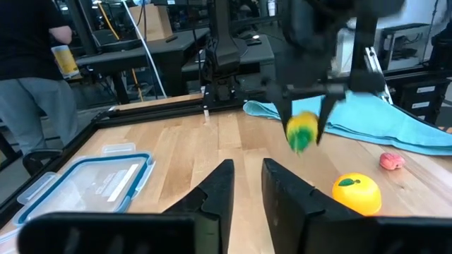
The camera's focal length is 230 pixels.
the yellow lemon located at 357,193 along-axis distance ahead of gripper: 12 cm
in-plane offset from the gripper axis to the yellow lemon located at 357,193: right: 13 cm, down: 10 cm
